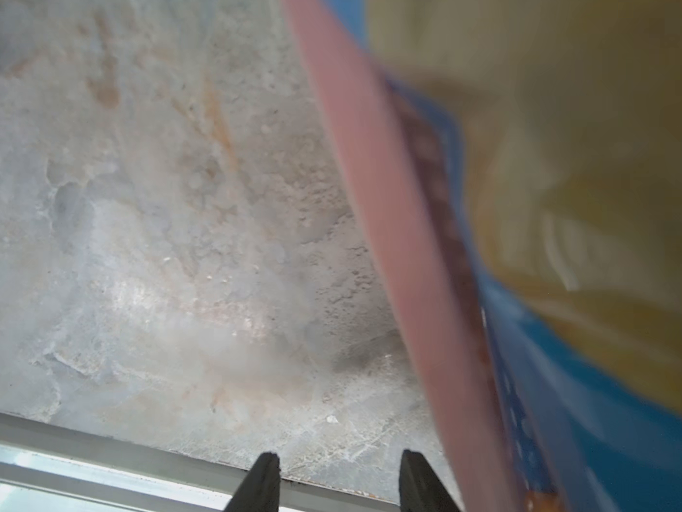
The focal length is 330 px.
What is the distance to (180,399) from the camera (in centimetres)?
14.2

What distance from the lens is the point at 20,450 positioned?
0.142m

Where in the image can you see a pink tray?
[372,199]

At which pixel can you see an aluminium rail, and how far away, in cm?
(39, 476), 14.3 cm

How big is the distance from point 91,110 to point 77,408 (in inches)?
4.63

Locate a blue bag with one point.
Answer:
(644, 450)

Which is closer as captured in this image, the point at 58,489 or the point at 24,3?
the point at 24,3

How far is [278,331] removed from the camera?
0.140 meters

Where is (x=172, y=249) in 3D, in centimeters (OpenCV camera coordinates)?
(-7.0, -0.2, 13.4)

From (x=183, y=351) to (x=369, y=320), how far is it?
0.268ft

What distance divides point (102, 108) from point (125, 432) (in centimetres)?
12.8

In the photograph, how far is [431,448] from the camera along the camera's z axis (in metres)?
0.150

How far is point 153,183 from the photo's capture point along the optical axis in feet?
0.430

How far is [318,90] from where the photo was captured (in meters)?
0.129

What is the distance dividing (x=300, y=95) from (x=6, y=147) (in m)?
0.114

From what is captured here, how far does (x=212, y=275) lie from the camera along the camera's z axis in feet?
0.446

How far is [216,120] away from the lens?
5.11 inches

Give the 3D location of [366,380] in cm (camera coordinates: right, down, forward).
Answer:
(1.1, 5.3, 14.5)
